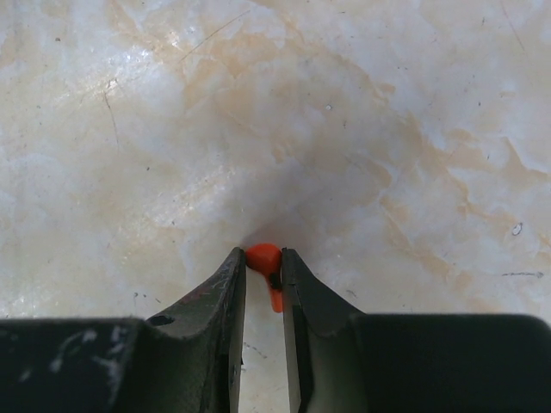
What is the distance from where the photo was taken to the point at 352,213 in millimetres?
149

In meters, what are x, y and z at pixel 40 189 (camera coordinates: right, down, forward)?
(-0.102, -0.009, 0.146)

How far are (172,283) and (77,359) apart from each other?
12.7cm

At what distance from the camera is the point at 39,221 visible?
0.148 m

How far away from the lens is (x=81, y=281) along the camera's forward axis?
152 mm

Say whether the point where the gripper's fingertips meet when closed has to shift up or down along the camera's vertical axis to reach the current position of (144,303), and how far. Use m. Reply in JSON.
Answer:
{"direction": "down", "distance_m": 0.023}

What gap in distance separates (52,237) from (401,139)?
16.0 cm

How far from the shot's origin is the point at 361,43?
139mm

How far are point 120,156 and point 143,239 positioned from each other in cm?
3.8

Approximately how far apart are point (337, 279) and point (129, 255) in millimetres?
95

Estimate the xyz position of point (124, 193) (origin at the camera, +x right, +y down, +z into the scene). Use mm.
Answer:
(-66, -7, 146)

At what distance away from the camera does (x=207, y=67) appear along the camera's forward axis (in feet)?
0.457

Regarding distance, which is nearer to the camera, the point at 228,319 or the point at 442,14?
the point at 228,319

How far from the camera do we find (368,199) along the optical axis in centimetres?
14.9

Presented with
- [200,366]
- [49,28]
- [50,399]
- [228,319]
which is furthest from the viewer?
[49,28]

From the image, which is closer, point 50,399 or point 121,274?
point 50,399

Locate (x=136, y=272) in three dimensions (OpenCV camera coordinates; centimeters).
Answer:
(-6.3, 2.8, 15.2)

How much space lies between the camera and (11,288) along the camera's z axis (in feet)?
0.499

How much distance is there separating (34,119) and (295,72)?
112mm

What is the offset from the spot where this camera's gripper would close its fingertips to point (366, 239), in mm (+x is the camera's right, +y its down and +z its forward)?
(44, -7, 2)

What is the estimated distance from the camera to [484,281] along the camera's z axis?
0.155m

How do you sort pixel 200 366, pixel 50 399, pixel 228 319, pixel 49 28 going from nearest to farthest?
1. pixel 50 399
2. pixel 200 366
3. pixel 228 319
4. pixel 49 28

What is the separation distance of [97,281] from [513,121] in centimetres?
19.7

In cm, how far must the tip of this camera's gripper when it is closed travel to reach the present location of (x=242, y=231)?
1.5

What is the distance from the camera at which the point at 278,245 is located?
0.151 metres

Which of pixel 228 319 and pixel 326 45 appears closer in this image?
pixel 228 319

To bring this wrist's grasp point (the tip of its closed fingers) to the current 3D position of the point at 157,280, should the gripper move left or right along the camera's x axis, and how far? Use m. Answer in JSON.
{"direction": "left", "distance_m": 0.050}
